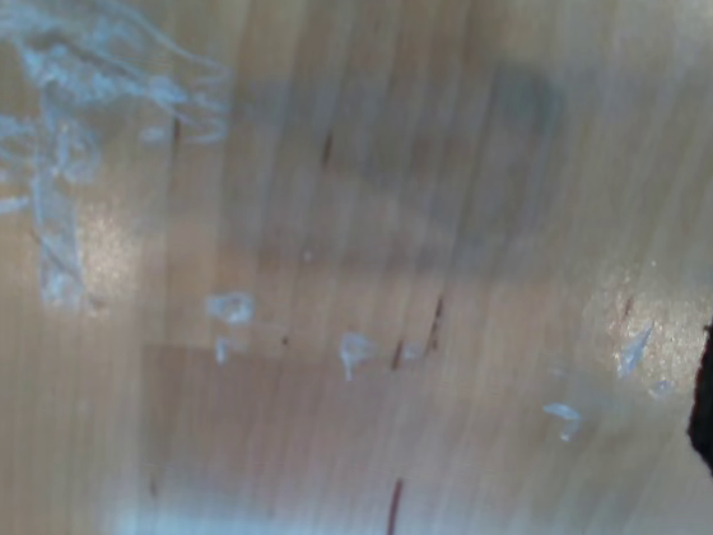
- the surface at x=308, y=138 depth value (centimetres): 10
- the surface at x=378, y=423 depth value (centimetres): 12
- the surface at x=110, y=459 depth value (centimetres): 13
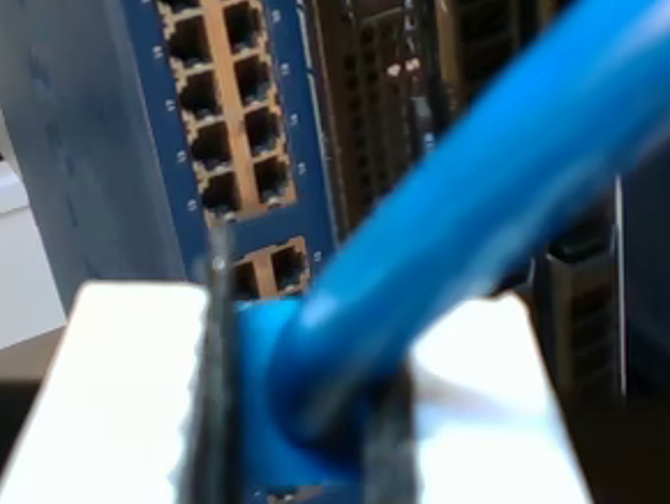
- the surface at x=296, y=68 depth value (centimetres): 36
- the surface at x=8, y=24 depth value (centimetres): 47
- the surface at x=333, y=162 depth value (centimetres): 37
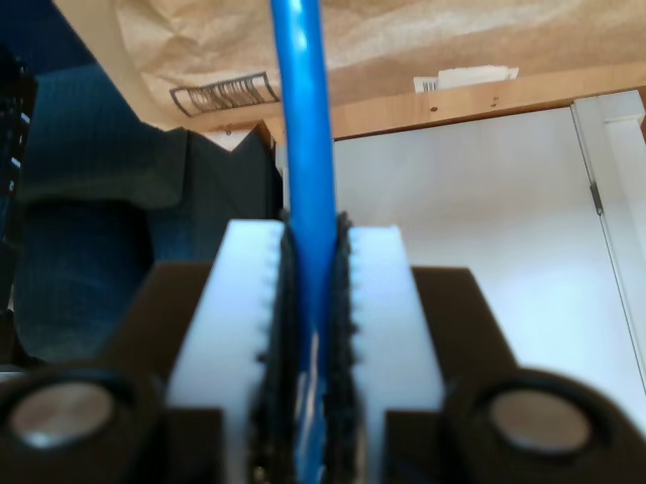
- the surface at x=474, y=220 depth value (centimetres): 188
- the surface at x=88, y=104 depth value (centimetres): 103
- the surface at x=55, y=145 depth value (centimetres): 101
